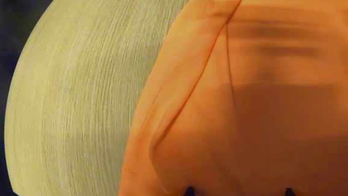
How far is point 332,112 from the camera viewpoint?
11.5 cm

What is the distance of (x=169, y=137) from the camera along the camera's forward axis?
0.502 feet

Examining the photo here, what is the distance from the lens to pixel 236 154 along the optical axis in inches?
5.21

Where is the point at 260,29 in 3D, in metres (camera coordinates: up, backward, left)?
(0.076, -0.159, -0.075)

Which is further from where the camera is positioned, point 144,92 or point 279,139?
point 144,92

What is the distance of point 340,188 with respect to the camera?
0.093 m

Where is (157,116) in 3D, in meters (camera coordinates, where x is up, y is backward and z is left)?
(-0.017, -0.162, 0.015)

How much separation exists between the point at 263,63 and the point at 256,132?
0.066 m

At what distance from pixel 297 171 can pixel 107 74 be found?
0.695ft

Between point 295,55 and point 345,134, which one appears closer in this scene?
point 345,134

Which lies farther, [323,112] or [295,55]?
[295,55]

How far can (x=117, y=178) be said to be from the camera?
169 mm

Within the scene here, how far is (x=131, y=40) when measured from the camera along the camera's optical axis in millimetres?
214

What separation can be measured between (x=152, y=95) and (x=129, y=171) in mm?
78

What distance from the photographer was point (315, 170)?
10.7 cm

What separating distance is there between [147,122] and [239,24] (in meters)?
0.132

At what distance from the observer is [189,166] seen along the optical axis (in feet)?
0.461

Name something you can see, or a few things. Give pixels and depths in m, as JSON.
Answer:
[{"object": "orange shirt", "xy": [289, 98], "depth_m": 0.132}, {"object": "wooden table", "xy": [83, 72], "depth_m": 0.229}]
